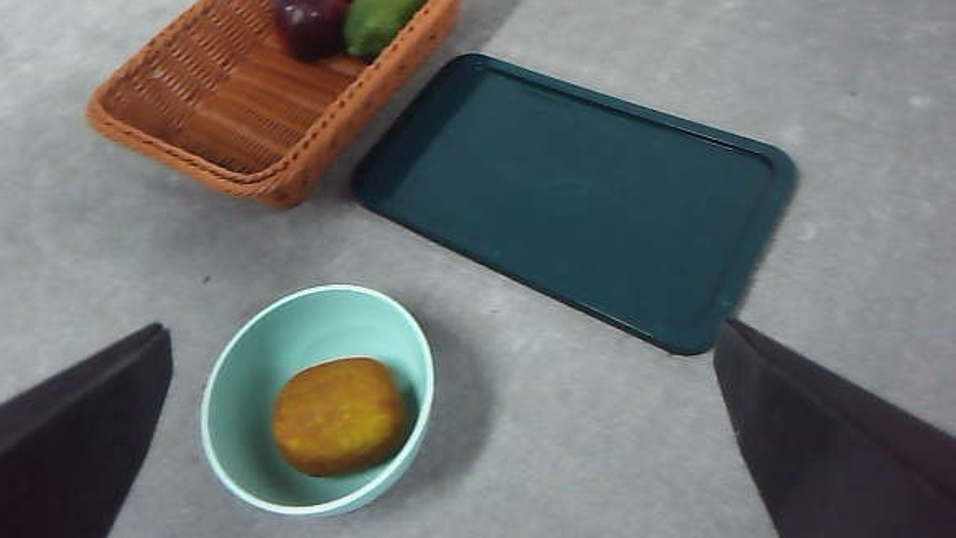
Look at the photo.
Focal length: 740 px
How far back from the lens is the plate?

492 millimeters, roughly.

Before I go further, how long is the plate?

Probably 268 millimeters.

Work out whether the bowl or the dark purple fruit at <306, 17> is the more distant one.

The dark purple fruit is deeper.

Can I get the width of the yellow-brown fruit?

69 millimeters

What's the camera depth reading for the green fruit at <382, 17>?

About 558 millimeters.

